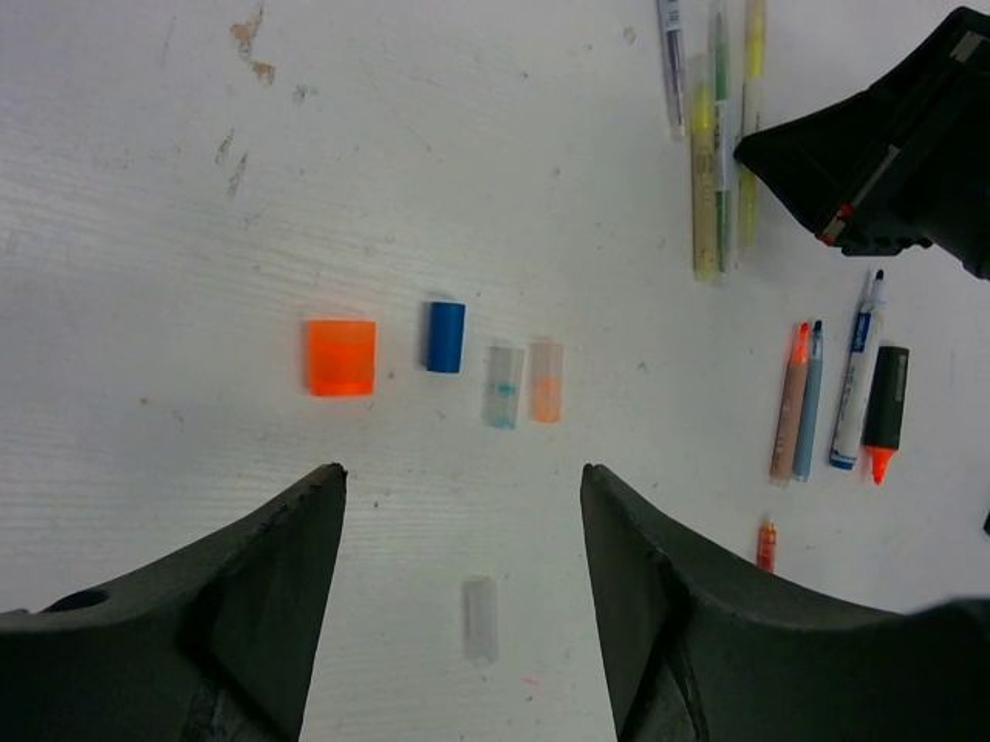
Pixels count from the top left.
How wide is the orange cap at [342, 343], for grasping purposes?
A: 4.1 cm
B: 2.7 cm
C: 6.4 cm
Answer:
B
